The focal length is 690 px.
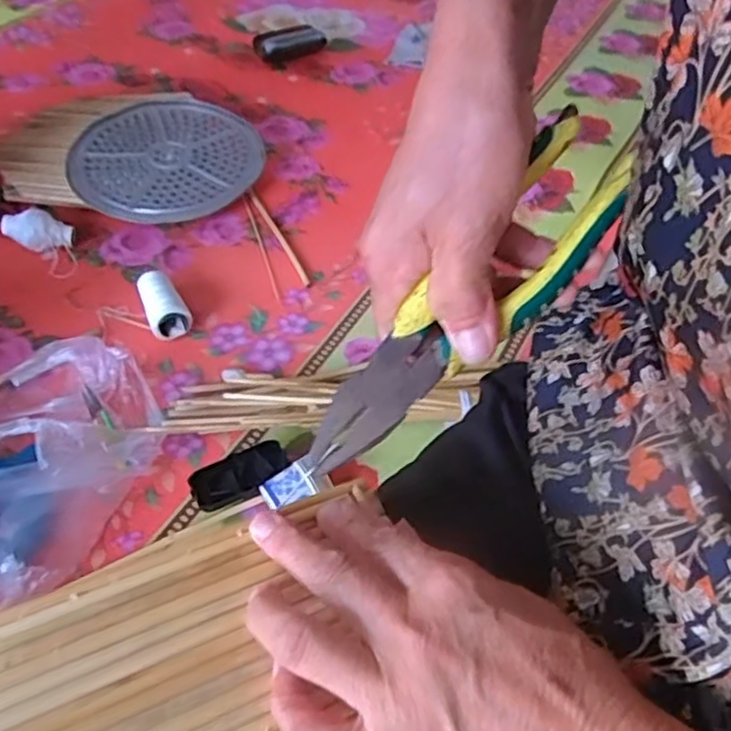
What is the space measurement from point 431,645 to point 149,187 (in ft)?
3.36

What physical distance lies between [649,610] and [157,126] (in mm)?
1172

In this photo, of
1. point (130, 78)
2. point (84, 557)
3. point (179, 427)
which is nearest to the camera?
point (84, 557)

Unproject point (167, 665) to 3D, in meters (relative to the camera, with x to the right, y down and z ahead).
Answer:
(-0.079, 0.119, 0.274)

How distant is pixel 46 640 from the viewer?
0.28 m

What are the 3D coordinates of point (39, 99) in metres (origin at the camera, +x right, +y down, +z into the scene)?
(-0.651, -0.531, 1.379)

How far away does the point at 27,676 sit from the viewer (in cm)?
26.5

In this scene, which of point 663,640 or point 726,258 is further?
point 663,640

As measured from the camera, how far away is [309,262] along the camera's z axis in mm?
1031

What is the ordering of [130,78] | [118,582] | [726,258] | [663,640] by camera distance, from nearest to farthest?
[726,258] → [663,640] → [118,582] → [130,78]

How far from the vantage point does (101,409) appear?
817 millimetres

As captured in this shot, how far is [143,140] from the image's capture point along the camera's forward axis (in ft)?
3.89

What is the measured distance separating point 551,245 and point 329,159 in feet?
3.27

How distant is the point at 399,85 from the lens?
4.525ft

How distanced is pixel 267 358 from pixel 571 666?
2.333 ft

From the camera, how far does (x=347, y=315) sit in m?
0.94

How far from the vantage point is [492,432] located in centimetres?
37.7

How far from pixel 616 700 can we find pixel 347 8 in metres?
1.81

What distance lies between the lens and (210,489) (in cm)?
75.1

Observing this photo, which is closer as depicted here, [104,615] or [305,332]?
[104,615]

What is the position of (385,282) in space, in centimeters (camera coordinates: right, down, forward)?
(0.9, -3.5, 29.3)

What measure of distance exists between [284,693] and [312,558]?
50 mm

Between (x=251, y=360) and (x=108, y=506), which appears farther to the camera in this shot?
(x=251, y=360)
